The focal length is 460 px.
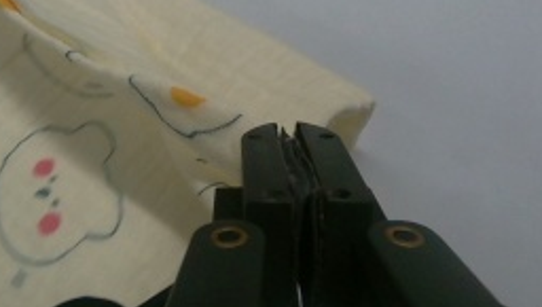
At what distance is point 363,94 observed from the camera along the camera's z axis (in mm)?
186

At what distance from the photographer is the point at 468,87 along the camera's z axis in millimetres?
187

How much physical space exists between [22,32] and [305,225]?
0.592ft

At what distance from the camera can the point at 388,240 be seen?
0.074 metres

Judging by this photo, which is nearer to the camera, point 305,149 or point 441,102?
point 305,149

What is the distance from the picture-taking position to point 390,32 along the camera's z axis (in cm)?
20.3

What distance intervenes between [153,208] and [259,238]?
100mm

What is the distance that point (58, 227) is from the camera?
0.161 metres

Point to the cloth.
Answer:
(64, 41)

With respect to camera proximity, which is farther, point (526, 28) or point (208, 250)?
point (526, 28)

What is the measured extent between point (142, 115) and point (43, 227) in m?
0.055

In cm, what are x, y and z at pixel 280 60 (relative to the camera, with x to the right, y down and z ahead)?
(0.4, -4.0, 19.4)

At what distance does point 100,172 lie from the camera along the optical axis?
6.69 inches

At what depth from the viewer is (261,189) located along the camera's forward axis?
0.082 m

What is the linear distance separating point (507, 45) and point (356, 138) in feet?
0.263

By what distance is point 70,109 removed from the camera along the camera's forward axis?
0.603 feet

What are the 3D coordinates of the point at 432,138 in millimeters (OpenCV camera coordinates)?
(61, -6, 176)

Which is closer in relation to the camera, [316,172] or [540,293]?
[316,172]
